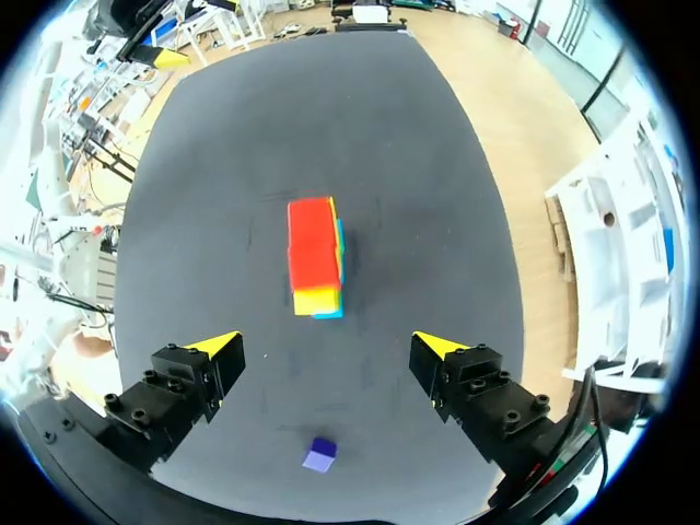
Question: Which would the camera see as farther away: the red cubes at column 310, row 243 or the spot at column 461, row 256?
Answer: the spot at column 461, row 256

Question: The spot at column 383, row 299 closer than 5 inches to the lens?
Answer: nope

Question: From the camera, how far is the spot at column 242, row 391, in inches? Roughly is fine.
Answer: The spot at column 242, row 391 sits about 10 inches away.

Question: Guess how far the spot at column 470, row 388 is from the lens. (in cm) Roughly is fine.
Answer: Looks like 6 centimeters.

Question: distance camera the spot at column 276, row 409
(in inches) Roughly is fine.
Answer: Somewhere near 9 inches.

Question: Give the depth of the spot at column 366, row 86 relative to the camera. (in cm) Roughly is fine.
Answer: Roughly 33 centimeters.

